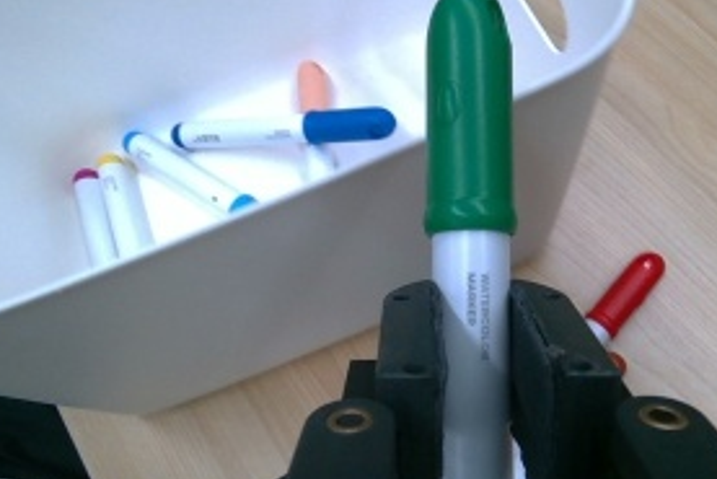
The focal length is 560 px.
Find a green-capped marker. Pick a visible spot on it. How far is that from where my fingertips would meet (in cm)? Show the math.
Where the fingertips would meet: pixel (468, 320), depth ≈ 11.2 cm
Green-capped marker: pixel (467, 34), depth ≈ 9.7 cm
Ahead = object depth − fingertip depth = 9.7 − 11.2 = -1.5 cm
Right of the fingertips ≈ -0.1 cm
Down from the fingertips ≈ -5.0 cm
Straight-line distance = √(ahead² + right² + down²) = √((-1.5)² + (-0.1)² + (-5.0)²) = 5.2 cm
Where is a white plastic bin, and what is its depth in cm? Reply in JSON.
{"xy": [29, 66], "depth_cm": 26.7}
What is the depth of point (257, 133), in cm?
29.6
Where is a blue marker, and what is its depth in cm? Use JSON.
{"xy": [345, 125], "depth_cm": 27.3}
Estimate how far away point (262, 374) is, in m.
0.276
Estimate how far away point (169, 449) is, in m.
0.267
